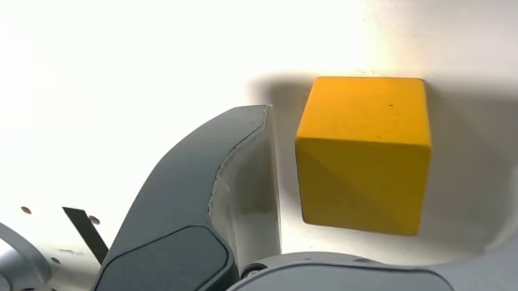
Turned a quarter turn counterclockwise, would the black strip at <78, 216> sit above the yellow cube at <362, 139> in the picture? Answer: No
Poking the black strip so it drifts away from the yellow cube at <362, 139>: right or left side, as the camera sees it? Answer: Right
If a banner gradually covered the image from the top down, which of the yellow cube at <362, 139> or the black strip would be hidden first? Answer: The yellow cube
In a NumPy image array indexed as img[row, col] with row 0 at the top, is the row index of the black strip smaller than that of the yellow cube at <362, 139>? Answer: No
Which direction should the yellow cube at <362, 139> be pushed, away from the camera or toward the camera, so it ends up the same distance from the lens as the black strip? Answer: Away from the camera
